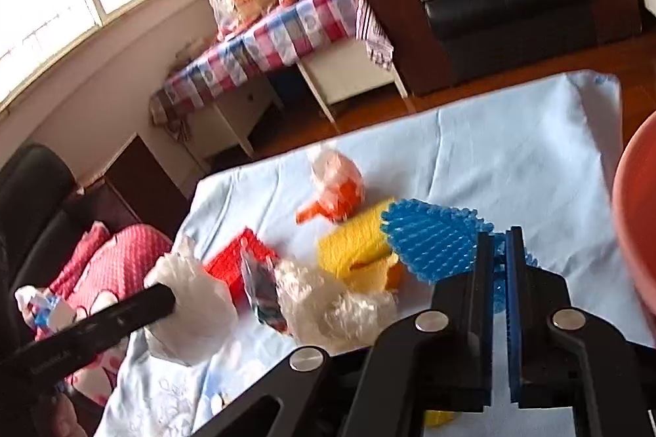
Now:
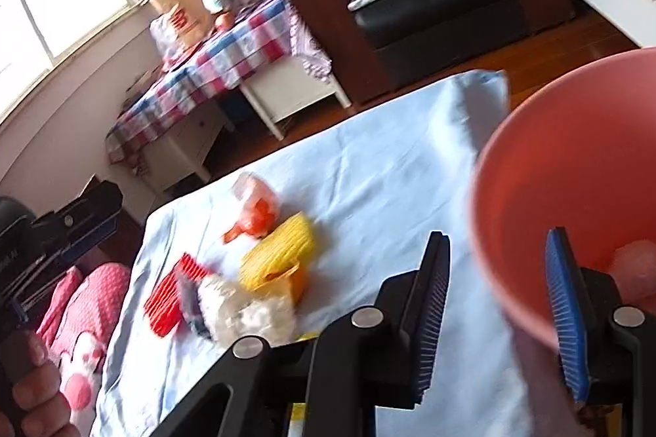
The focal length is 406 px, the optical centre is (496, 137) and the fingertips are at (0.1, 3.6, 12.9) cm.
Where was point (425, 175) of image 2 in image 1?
[540, 173]
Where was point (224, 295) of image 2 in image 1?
[311, 283]
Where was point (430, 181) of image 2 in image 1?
[547, 181]
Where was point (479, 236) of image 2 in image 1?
[629, 239]
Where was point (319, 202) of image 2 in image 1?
[414, 190]
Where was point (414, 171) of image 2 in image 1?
[528, 168]
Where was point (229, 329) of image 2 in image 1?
[312, 322]
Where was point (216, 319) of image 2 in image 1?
[297, 309]
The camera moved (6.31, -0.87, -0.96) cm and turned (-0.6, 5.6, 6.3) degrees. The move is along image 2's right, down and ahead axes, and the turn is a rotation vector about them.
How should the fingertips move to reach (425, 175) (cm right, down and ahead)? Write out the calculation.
In image 1: (540, 173)
Lens distortion: small
Corrected for the turn = (540, 173) rotated by (0.6, -5.6, -6.3) degrees = (504, 166)
Disparity in x = 504 - 425 = 79 px
Pixels from centre = 504 - 496 = 8 px
Depth = (focal length * move right - pixels from centre * move ahead) / disparity = (406 * 6.31 - 8 * (-0.96)) / 79 = (2561.86 - (-7.68)) / 79 = 2569.54 / 79 = 32.5 cm
Right of the camera = (x - centre x) * depth / focal length = (425 - 496) * 32.5 / 406 = -5.7 cm
Down from the camera = (y - centre y) * depth / focal length = (175 - 137) * 32.5 / 406 = 3.0 cm
Offset = (right, down, depth) - fingertips = (-5.7, 3.0, 32.5) - (0.1, 3.6, 12.9) = (-5.8, -0.6, 19.6) cm
Would the fingertips close on that exact spot? no
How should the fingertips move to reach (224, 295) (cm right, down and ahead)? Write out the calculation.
In image 1: (311, 283)
Lens distortion: too large to triangulate
Depth by eye ~ 21.4 cm
Right of the camera ~ -18.5 cm
Down from the camera ~ 10.7 cm
Offset = (right, down, depth) - fingertips = (-18.5, 10.7, 21.4) - (0.1, 3.6, 12.9) = (-18.6, 7.1, 8.5) cm
Would the fingertips close on that exact spot? no
